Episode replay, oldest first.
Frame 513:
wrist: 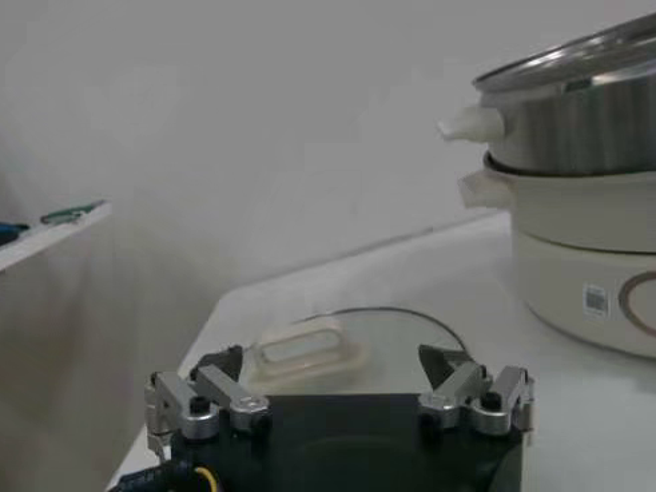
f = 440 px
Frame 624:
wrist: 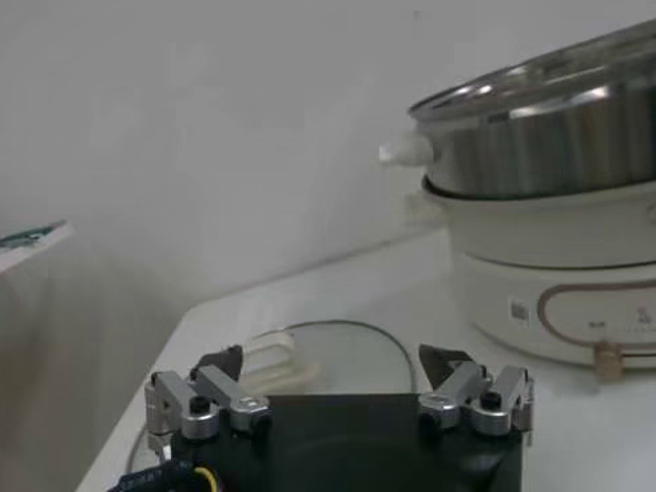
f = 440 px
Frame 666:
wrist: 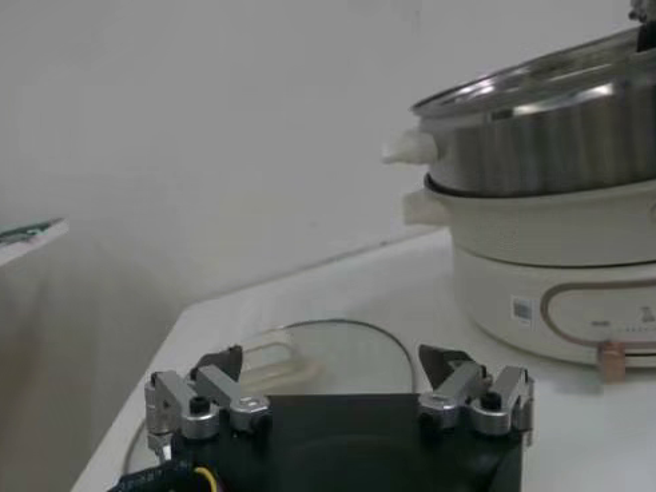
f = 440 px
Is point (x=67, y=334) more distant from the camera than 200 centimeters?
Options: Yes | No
No
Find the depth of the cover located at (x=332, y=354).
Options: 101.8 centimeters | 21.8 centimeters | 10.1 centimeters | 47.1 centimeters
47.1 centimeters
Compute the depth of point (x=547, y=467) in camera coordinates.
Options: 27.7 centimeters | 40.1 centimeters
27.7 centimeters
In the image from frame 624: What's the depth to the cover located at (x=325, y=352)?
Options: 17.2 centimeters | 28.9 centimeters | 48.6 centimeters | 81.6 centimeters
48.6 centimeters
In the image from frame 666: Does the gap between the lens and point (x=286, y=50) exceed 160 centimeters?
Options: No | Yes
No
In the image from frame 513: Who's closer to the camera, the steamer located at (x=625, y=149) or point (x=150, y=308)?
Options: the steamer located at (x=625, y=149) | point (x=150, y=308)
the steamer located at (x=625, y=149)
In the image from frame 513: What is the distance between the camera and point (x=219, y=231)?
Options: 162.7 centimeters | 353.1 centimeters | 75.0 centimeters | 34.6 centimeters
75.0 centimeters
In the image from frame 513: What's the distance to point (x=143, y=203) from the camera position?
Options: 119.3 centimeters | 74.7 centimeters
74.7 centimeters
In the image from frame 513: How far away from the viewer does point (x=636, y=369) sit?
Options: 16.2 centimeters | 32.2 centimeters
32.2 centimeters
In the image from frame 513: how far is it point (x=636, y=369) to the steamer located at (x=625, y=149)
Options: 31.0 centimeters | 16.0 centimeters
16.0 centimeters
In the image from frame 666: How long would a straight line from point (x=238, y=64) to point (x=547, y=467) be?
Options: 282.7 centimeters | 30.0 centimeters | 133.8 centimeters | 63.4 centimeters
63.4 centimeters
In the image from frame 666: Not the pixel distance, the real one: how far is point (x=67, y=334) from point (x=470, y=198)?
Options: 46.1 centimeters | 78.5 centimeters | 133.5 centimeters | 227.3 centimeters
78.5 centimeters
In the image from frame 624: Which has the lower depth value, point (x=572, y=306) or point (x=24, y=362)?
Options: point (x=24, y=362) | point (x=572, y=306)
point (x=572, y=306)
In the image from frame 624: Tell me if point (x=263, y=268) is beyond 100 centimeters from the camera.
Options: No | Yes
No
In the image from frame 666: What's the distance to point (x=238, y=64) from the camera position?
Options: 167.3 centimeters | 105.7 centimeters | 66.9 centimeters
66.9 centimeters
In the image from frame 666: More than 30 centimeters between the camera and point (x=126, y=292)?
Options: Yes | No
Yes
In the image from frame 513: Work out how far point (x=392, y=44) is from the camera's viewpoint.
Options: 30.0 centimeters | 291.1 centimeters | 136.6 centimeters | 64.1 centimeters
64.1 centimeters
